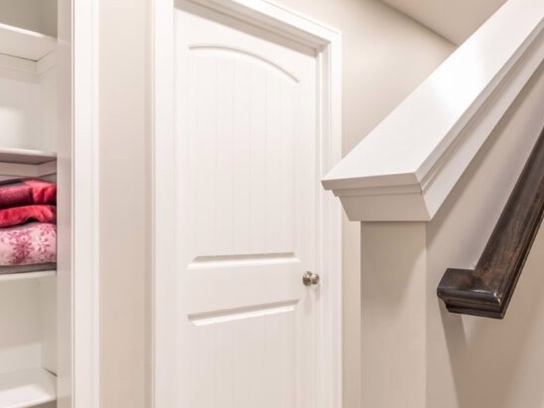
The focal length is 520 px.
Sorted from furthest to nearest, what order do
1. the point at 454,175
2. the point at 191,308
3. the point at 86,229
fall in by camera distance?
the point at 191,308 → the point at 86,229 → the point at 454,175

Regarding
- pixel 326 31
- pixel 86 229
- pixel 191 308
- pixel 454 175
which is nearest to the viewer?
pixel 454 175

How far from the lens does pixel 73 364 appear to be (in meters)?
1.59

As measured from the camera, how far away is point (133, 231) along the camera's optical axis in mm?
1760

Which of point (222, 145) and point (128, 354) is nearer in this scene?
point (128, 354)

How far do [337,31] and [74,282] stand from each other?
1.58 m

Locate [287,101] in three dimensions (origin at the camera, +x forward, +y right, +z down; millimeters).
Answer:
(2339, 75, -447)

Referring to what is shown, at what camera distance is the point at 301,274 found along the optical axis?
2.34 m

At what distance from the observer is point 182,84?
6.58ft

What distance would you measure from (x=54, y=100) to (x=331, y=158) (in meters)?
1.13

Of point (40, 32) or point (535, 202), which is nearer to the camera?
point (535, 202)

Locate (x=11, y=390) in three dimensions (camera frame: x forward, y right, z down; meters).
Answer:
(1.74, -0.83, 0.61)

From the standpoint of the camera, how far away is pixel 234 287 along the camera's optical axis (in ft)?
6.93

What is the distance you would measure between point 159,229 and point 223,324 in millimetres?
510

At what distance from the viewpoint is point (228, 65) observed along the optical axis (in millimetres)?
2144

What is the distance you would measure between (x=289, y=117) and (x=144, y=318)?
3.54ft

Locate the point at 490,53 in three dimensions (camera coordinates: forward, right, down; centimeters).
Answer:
(98, 42, -29)

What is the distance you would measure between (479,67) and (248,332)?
1.52 metres

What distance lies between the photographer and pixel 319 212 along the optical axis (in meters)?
2.40

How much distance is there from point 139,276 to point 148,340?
0.22m

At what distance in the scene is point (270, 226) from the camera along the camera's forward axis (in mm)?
2243

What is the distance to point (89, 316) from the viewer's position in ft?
5.34
